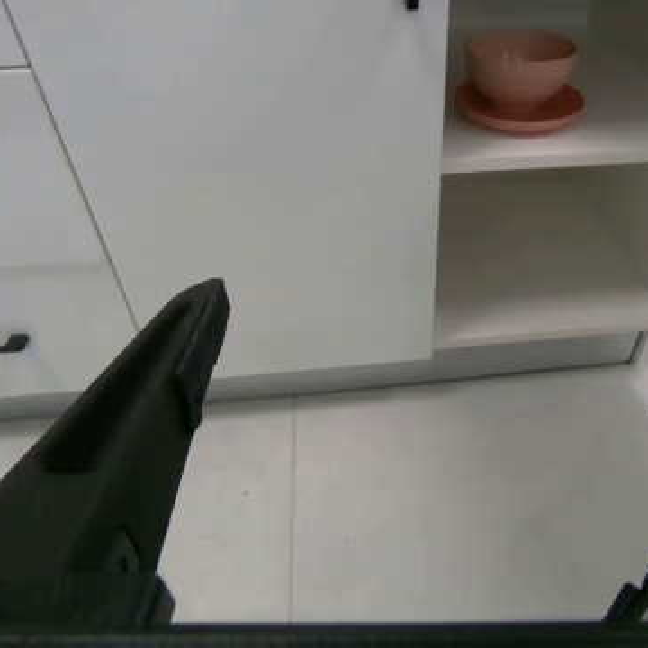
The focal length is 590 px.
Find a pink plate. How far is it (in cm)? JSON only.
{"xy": [551, 116], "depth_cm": 74.4}
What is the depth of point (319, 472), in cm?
84.9
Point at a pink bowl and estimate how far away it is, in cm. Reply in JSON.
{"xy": [504, 71], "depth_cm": 72.6}
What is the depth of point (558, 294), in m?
0.955
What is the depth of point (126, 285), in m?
0.715
